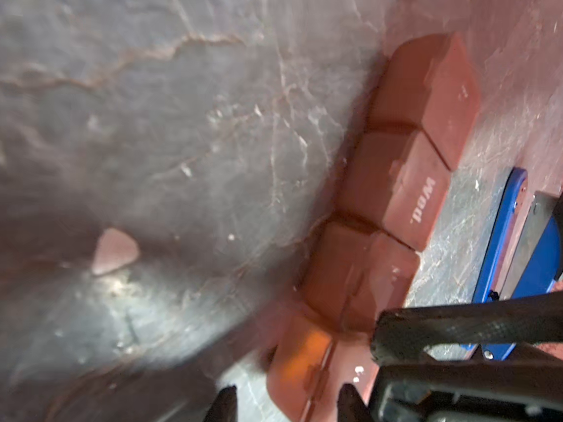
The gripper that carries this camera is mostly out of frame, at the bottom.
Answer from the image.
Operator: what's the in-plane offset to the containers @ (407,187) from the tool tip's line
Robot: Slide 4 centimetres to the right and 5 centimetres up.
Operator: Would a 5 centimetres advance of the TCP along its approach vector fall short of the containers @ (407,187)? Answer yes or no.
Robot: No
